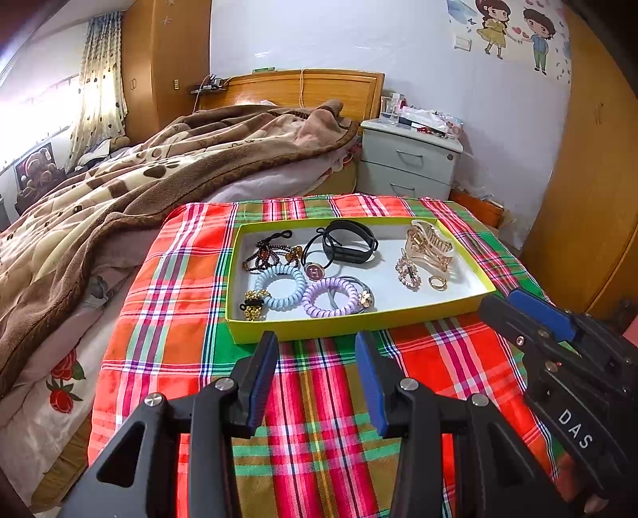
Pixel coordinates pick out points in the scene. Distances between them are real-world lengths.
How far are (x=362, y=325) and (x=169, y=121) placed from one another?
2.024 meters

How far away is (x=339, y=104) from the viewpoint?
902 millimetres

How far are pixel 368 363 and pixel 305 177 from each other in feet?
2.191

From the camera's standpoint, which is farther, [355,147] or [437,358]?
[355,147]

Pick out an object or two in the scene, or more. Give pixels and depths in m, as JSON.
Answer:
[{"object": "plaid cloth", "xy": [319, 418], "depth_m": 0.161}, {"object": "yellow tray", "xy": [339, 324], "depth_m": 0.199}, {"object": "jewelry", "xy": [429, 255], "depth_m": 0.276}]

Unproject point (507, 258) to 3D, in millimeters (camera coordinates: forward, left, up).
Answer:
(313, -315, 25)

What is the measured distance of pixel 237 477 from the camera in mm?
119

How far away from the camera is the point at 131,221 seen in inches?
13.89

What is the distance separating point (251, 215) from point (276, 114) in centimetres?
95.4

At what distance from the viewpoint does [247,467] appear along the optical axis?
126mm

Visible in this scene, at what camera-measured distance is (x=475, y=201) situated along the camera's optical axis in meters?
0.960

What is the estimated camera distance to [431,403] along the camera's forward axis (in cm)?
6.6

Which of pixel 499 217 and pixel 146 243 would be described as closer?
pixel 146 243

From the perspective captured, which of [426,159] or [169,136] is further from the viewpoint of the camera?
[169,136]

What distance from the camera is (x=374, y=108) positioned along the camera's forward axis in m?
1.030

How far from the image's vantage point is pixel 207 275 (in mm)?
264

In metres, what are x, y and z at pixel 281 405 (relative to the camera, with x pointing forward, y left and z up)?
(0.166, 0.026, -0.099)

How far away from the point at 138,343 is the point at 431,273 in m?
0.338
